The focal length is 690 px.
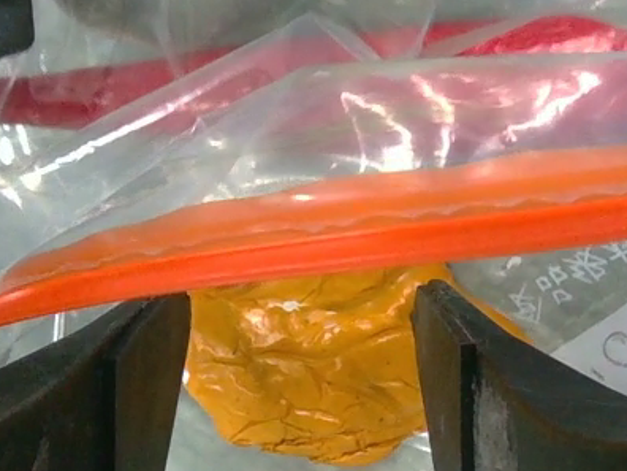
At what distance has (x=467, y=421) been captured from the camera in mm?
95

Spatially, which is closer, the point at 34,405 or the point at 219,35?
the point at 34,405

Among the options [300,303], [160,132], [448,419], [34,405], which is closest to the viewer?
[34,405]

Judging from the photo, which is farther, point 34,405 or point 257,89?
point 257,89

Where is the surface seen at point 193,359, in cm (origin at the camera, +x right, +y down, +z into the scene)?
(-2.5, 2.6, 14.9)

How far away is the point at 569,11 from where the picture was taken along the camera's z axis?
0.464 ft

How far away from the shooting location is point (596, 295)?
15.4cm

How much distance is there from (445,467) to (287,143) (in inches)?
2.92

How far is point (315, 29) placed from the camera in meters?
0.15

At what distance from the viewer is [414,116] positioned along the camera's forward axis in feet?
0.46

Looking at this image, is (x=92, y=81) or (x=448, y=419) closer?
(x=448, y=419)

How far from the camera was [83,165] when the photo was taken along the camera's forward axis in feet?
0.62

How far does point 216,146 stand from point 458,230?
3.15 inches

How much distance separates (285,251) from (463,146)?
5.9cm

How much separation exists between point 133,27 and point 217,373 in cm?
7.9

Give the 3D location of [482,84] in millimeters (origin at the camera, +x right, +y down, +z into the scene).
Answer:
(34, -31, 138)

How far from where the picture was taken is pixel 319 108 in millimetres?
146

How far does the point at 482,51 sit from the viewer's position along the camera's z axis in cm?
14.0

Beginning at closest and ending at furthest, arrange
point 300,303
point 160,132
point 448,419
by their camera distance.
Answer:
point 448,419, point 300,303, point 160,132

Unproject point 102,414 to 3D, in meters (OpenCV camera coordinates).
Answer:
(-0.029, 0.024, 0.095)

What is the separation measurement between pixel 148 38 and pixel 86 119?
31 mm

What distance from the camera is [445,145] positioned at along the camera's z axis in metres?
0.14

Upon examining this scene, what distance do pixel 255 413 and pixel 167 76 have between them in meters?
0.08
